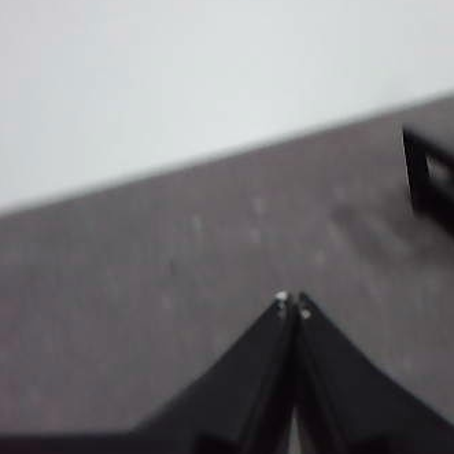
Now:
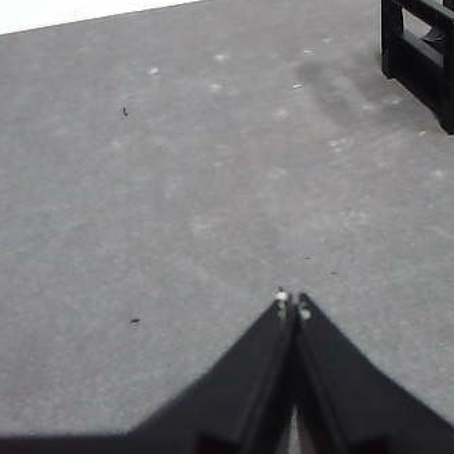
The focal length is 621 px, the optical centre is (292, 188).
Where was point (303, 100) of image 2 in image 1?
[339, 244]
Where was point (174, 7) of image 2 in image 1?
[214, 159]
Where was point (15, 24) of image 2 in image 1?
[70, 186]
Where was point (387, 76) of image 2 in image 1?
[418, 217]
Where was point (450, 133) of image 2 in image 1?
out of view
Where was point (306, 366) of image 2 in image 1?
on the gripper
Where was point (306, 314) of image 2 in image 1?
on the gripper
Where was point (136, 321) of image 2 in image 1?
out of view
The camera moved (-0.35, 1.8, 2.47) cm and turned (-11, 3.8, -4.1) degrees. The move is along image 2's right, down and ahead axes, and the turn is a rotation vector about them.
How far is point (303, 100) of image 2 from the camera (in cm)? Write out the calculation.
Match in image 1: (339, 244)
Lens distortion: small
Without the rotation = (339, 244) rotated by (11, -3.8, 4.1) degrees = (298, 126)
Disparity in y = 126 − 100 = 26 px
Pixels from centre = 126 − 188 = -62 px
Depth = (focal length × move down − pixels from centre × move ahead) ÷ disparity = (621 × 1.8 − (-62) × 2.47) ÷ 26 = (1117.8 − (-153.14)) ÷ 26 = 1270.94 ÷ 26 = 48.9 cm
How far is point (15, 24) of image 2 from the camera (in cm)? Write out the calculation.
Match in image 1: (70, 186)
Lens distortion: small
Without the rotation = (70, 186) rotated by (11, -3.8, 4.1) degrees = (22, 45)
Disparity in y = 45 − 24 = 21 px
Pixels from centre = 45 − 188 = -143 px
Depth = (focal length × move down − pixels from centre × move ahead) ÷ disparity = (621 × 1.8 − (-143) × 2.47) ÷ 21 = (1117.8 − (-353.21)) ÷ 21 = 1471.01 ÷ 21 = 70.0 cm
